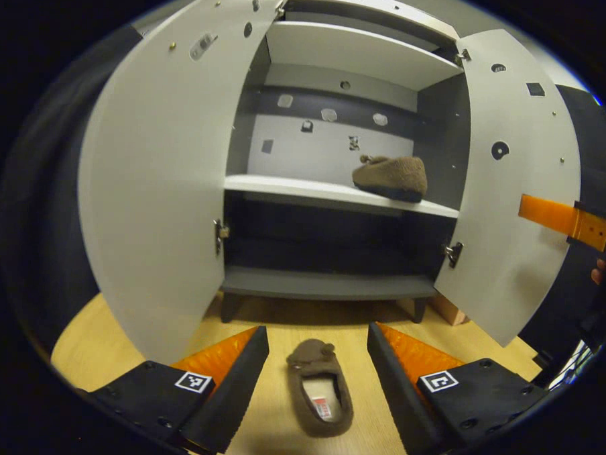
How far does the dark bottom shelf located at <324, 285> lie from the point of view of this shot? Around 41 centimetres.
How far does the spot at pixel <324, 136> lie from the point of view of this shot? Around 59 centimetres.
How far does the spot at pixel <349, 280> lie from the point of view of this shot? Around 43 centimetres.
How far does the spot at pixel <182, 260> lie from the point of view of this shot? Around 23 centimetres.
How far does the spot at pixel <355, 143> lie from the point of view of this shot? Around 59 centimetres.
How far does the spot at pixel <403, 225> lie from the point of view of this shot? Around 64 centimetres.
